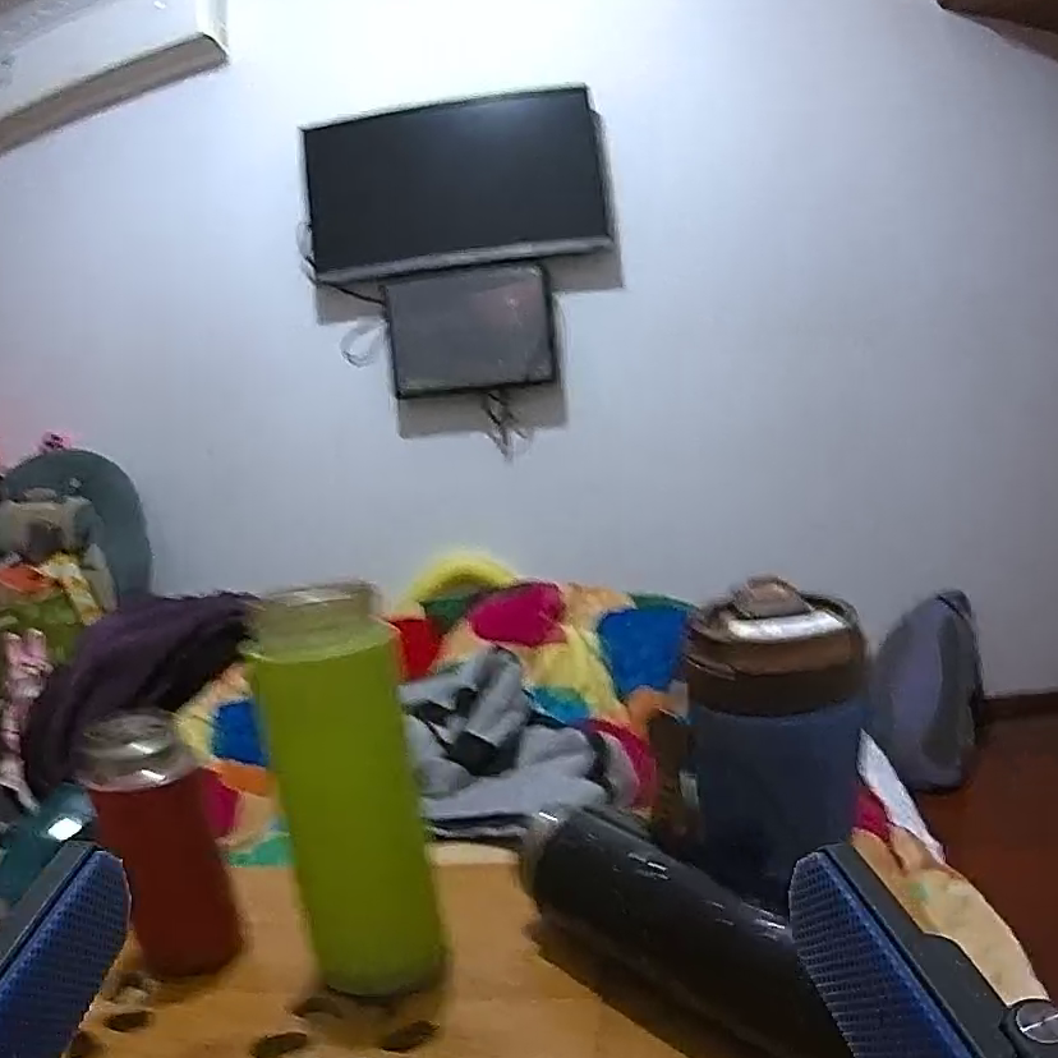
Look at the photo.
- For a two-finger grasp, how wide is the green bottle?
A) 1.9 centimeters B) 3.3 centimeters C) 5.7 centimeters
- C
